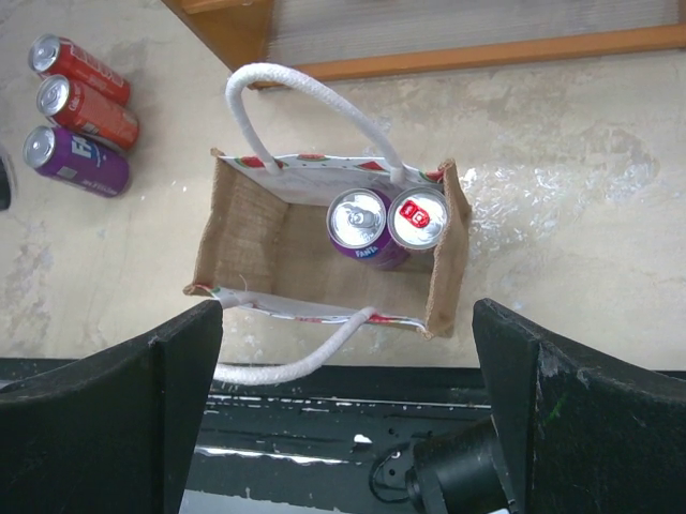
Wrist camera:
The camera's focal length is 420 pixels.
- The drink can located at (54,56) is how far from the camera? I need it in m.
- Around 0.520m
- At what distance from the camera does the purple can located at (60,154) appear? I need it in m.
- Around 0.503m
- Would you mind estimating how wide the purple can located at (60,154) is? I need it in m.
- Around 0.060m
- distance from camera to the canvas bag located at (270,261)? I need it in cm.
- Around 47.6cm
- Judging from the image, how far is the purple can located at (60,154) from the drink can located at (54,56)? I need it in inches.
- Around 5.1in
